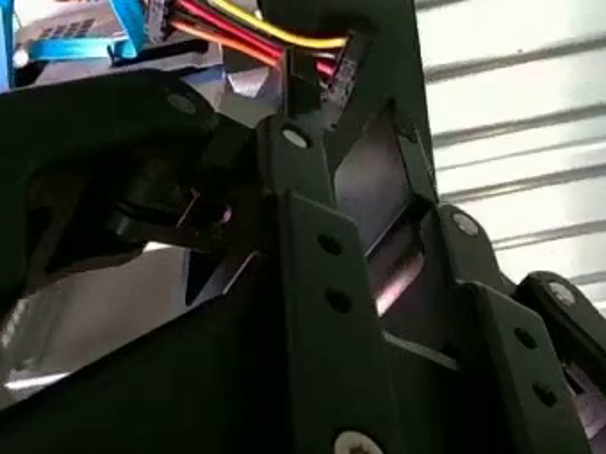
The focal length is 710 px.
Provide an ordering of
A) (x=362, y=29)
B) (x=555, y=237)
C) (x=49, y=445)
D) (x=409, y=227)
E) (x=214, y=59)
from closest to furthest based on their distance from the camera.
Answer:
(x=49, y=445), (x=409, y=227), (x=362, y=29), (x=214, y=59), (x=555, y=237)

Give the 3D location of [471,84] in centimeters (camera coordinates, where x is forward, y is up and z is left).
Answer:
(36.8, 7.5, -8.8)

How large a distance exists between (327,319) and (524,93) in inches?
12.71

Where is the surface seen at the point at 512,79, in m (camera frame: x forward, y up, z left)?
(0.368, 0.078, -0.110)

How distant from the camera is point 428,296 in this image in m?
0.117

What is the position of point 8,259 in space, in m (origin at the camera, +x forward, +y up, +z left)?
(0.074, -0.003, 0.031)

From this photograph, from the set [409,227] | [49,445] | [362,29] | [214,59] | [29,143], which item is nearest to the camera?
[49,445]

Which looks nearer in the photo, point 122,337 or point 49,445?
point 49,445

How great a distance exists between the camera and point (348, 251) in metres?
0.096

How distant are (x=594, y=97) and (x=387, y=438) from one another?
349 millimetres

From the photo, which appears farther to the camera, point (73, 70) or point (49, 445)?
point (73, 70)

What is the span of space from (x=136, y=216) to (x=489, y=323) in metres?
0.057

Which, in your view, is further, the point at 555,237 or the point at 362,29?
the point at 555,237

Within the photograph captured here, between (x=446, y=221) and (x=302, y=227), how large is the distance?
1.56 inches

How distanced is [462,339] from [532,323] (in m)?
0.011

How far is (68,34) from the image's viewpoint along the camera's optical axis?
10.68 inches

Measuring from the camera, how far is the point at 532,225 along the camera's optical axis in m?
0.424

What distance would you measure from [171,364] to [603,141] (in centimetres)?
36.8

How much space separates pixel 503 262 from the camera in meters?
0.439

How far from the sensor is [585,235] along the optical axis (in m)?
0.430

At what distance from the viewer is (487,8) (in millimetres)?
344

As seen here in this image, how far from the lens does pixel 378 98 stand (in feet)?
0.587

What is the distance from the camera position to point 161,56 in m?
0.257
